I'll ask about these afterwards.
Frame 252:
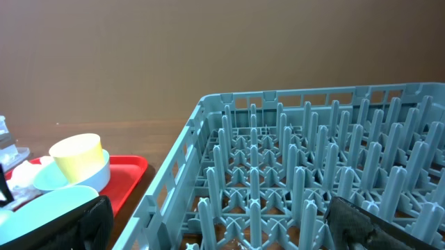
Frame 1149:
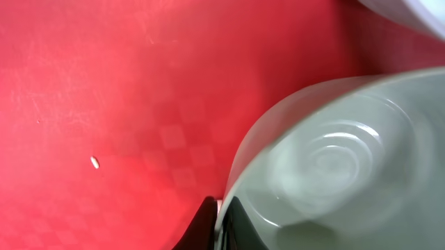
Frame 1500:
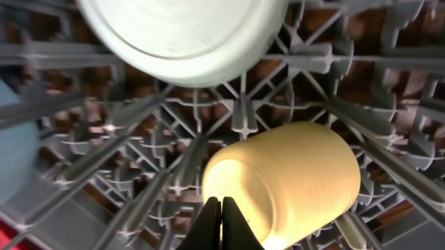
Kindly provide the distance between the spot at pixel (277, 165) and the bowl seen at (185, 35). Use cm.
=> 8.1 centimetres
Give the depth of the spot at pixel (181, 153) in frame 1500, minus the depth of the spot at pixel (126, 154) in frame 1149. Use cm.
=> 10.2 centimetres
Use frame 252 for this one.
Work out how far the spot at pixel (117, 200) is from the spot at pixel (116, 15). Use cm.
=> 45.9 centimetres
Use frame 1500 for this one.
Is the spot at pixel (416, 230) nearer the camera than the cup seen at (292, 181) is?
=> no
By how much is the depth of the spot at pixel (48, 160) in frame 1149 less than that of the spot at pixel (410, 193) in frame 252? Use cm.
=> 19.7 centimetres
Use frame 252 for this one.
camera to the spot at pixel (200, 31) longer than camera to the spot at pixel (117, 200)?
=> yes
